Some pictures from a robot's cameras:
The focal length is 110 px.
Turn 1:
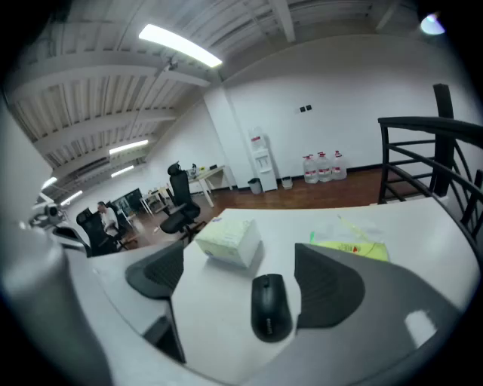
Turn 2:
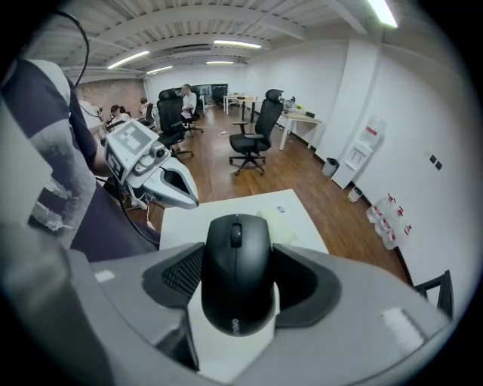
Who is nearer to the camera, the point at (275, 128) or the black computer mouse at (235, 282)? The black computer mouse at (235, 282) sits closer.
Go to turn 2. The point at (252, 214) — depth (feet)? Somewhere near 1.5 feet.
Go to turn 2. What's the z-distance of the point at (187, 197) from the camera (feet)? The depth is 0.7 feet.
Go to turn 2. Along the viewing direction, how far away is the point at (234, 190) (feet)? The camera is 5.3 feet from the point at (234, 190).
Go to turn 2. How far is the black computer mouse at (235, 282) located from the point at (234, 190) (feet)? The distance is about 5.0 feet.
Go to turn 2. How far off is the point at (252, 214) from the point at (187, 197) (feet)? Around 1.0 feet.
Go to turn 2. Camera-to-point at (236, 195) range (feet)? The camera is 5.1 feet from the point at (236, 195).
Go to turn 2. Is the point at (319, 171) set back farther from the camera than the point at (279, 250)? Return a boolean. true
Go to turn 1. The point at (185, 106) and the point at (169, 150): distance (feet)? ~5.9 feet
